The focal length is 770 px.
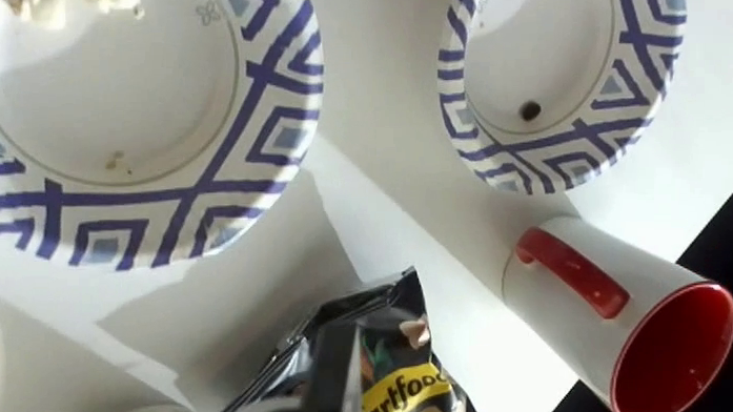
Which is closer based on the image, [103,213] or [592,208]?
[103,213]

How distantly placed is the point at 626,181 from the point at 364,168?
0.598ft

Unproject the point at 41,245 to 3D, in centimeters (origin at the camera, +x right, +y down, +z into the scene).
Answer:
(-12.2, 1.5, 30.1)

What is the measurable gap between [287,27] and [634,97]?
20.2 cm

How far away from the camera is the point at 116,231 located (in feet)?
1.059

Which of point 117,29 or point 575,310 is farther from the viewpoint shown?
point 575,310

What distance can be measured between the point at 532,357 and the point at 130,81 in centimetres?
30.6

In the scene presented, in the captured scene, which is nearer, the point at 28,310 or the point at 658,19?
the point at 28,310

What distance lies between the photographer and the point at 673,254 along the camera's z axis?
519 mm

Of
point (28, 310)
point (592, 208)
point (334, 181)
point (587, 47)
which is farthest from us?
point (592, 208)

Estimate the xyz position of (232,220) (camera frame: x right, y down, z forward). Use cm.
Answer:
(-5.6, 0.6, 33.1)

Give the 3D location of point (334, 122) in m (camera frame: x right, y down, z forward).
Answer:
(-0.014, -0.039, 0.371)

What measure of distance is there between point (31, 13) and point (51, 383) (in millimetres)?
164

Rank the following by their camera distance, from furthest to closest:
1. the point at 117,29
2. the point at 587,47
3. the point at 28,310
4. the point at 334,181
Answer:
the point at 587,47 > the point at 334,181 > the point at 28,310 > the point at 117,29

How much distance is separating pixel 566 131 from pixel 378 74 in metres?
0.115

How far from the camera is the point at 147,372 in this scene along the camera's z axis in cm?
37.6

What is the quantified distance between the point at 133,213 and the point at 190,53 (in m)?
0.071

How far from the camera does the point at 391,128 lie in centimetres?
38.6

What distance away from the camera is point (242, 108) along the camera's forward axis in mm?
339

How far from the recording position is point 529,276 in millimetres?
432

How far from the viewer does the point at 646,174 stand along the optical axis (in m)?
0.477

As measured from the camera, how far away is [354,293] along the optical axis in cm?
40.8

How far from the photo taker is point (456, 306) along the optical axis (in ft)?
1.468
